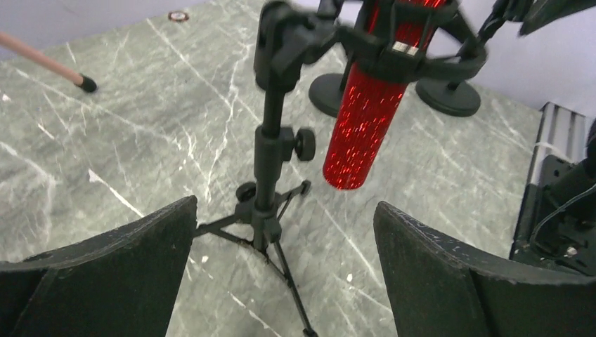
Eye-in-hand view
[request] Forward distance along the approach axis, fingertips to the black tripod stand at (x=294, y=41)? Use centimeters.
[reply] 3.7 cm
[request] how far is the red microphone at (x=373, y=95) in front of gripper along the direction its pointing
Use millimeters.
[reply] 79 mm
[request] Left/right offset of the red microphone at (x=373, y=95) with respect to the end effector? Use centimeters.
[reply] 5.4 cm right
